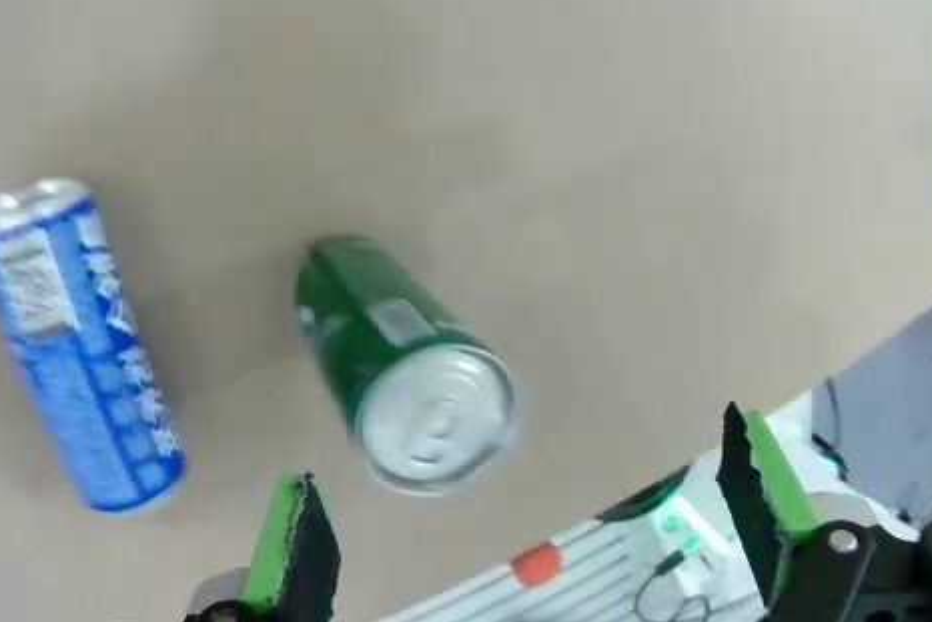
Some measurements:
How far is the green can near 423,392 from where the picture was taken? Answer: 21.3 cm
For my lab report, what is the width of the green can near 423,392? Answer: 4.5 cm
